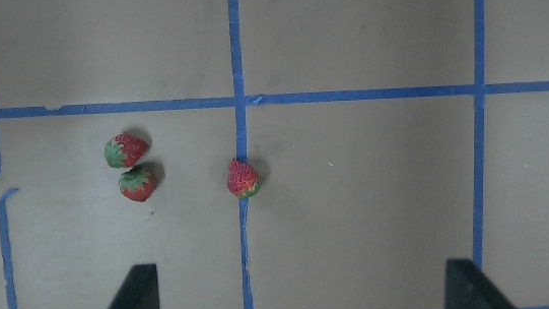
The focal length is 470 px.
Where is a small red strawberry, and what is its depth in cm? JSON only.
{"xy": [243, 176], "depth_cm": 44.8}
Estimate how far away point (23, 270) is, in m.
0.481
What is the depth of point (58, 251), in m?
0.479
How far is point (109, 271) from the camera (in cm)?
48.3
